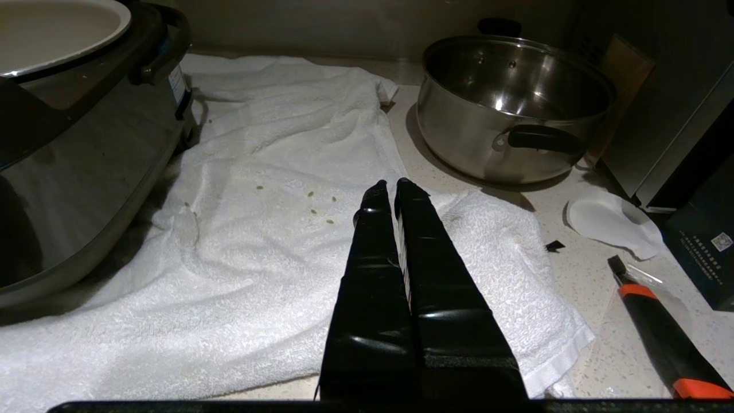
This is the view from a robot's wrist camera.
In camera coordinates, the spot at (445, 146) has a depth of 0.476 m.
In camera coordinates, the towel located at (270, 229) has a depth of 0.394 m.
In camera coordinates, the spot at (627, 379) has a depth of 0.310 m.
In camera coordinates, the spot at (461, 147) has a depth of 0.458 m.
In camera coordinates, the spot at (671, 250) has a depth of 0.419 m.
